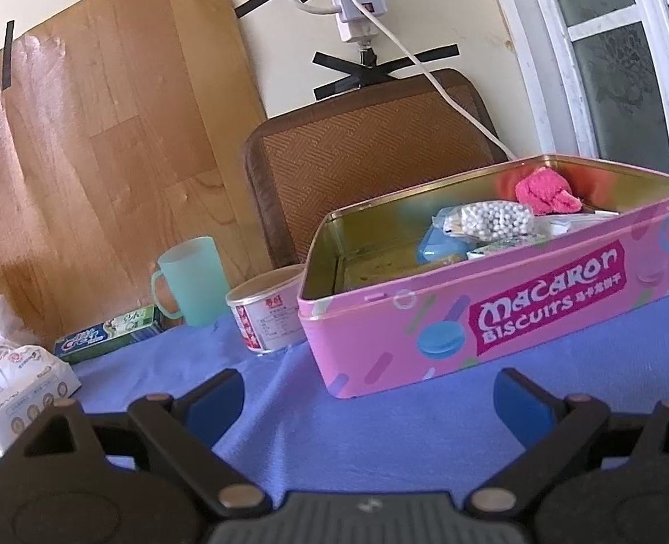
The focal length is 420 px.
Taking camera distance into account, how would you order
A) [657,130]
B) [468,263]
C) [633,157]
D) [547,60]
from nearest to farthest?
[468,263], [657,130], [633,157], [547,60]

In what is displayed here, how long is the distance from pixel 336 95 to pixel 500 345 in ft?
1.437

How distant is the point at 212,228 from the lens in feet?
1.913

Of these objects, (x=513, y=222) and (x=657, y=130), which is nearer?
(x=513, y=222)

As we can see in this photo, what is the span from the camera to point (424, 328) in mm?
231

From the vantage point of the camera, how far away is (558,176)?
424 mm

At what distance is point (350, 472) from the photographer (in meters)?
0.191

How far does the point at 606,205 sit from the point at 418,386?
28.8cm

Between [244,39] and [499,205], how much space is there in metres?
0.430

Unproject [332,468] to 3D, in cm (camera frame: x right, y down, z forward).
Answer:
(-0.2, 9.8, 19.7)

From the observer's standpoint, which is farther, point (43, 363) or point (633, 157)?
point (633, 157)

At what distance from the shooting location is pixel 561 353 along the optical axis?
0.711 ft

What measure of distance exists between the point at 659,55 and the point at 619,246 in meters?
0.272

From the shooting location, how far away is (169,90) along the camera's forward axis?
1.706 ft

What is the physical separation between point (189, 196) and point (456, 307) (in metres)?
0.453

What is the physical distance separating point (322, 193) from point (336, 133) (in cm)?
8.1

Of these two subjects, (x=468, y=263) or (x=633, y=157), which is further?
(x=633, y=157)

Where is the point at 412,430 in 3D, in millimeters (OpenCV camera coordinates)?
(39, 82, 206)

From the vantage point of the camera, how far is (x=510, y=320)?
227 millimetres

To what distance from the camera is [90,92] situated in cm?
50.5

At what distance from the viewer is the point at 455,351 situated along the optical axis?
0.235 metres

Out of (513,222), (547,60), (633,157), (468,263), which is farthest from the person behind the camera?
(547,60)

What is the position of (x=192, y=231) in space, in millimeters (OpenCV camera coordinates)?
(-202, -57, 581)
